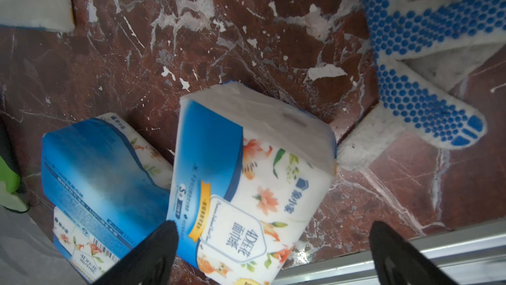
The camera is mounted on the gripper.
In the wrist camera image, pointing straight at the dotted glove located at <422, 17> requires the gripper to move up.
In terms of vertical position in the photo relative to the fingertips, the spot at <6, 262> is further down.
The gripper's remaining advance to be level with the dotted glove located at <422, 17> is 5 cm.
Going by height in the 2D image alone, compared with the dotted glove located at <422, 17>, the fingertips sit lower.
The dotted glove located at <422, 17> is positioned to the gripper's right.
